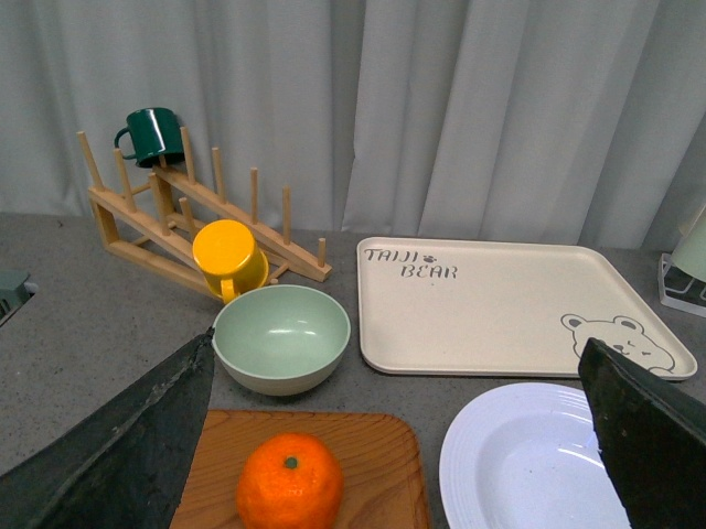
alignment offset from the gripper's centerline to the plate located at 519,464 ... 137 mm to the right, 274 mm down
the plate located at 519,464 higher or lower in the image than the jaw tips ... lower
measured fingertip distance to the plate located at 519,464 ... 351 mm
